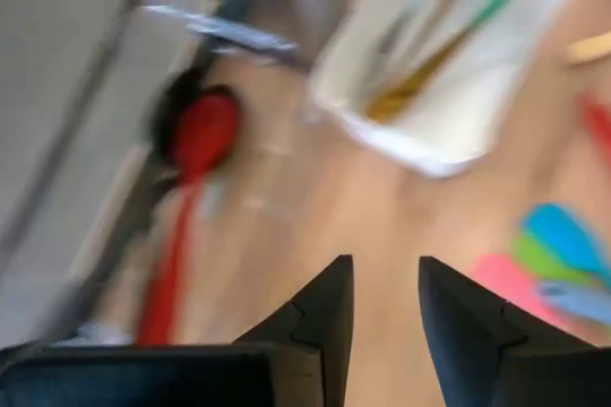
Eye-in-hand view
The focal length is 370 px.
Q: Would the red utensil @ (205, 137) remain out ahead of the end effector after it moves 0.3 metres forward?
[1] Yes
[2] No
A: [2] No
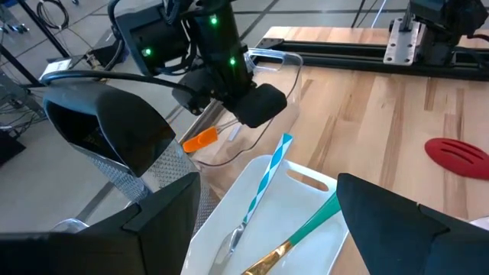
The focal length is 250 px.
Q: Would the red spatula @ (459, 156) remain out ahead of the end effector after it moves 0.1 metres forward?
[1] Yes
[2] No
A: [1] Yes
